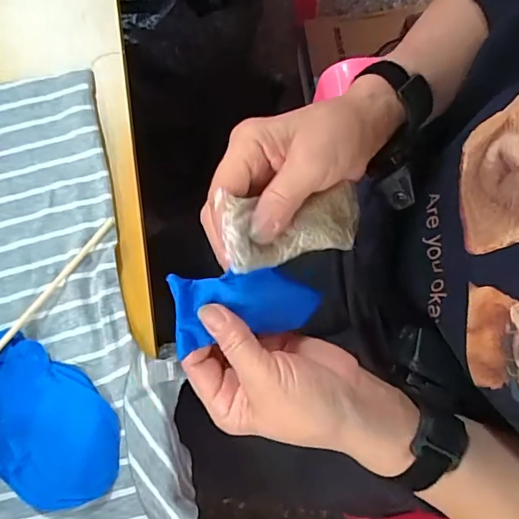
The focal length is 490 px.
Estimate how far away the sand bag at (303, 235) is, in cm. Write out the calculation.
Endpoints: (221, 231), (358, 223)
Real span ≈ 8.6 cm
Span in the image = √((358 − 221)² + (231 − 223)²) = 137 px
Distance from the camera = focal length × real span ÷ span in the image = 490 × 8.6 ÷ 137 = 30.8 cm
